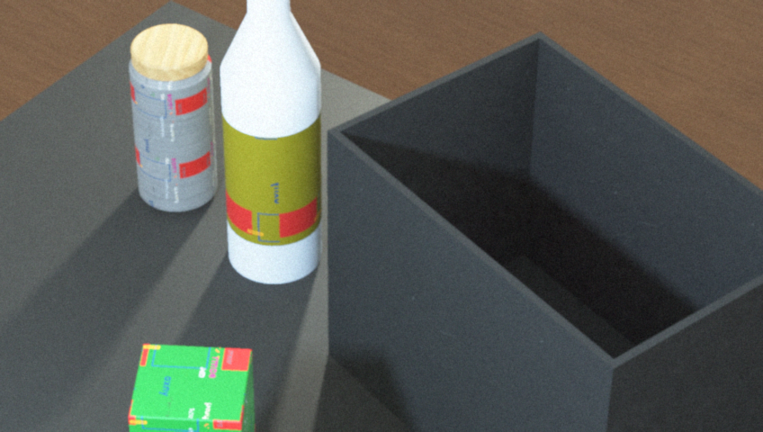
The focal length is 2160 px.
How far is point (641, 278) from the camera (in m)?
1.635
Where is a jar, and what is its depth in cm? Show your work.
Pixel: (173, 118)
Edge pixels: (167, 24), (180, 212)
Size in pixels = √((180 - 167)² + (212 - 24)²) = 188 px
Actual size ≈ 15.9 cm
Distance from the camera = focal length × actual size / size in pixels = 2160 × 15.9 / 188 = 182.7 cm
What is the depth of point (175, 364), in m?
1.352
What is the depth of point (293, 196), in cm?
167.8
